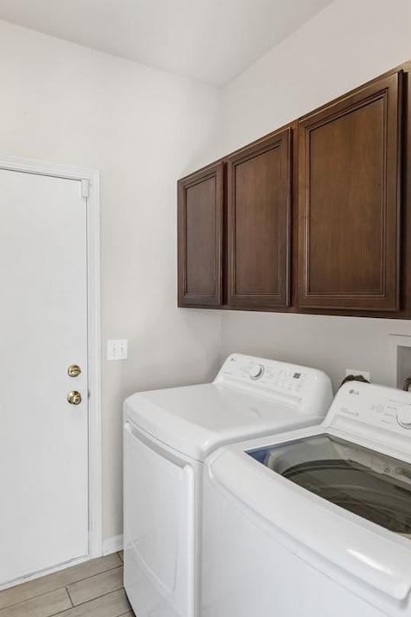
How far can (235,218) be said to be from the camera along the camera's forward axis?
1925mm

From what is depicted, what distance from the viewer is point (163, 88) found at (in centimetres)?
241

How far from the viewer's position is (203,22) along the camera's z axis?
1.98 meters

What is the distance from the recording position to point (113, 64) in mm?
2239

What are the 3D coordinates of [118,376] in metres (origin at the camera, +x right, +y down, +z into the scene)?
(-0.49, 0.38, 2.27)

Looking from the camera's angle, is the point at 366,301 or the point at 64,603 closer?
the point at 366,301

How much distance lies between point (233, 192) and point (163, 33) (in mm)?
888

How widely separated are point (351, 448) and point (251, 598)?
1.80ft

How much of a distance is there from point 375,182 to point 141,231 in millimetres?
1375

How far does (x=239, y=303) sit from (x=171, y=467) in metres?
0.81

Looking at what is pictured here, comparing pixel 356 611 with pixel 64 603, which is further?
pixel 64 603

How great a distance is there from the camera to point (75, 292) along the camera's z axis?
212 centimetres

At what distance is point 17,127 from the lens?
1.98m

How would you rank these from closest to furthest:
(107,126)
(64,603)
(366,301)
(366,301) → (64,603) → (107,126)

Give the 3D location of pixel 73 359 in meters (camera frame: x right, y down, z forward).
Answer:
(-0.69, 0.27, 2.13)

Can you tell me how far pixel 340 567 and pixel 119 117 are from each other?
226cm

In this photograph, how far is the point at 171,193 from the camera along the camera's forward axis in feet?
8.00

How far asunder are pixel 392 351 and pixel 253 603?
1.06 m

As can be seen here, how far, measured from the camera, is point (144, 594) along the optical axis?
163 cm

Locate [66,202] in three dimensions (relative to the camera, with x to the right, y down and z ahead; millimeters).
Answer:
(-708, -539, 2097)

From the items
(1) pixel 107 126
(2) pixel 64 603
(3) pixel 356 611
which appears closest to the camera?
(3) pixel 356 611

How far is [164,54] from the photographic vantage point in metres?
2.24

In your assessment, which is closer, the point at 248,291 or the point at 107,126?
the point at 248,291
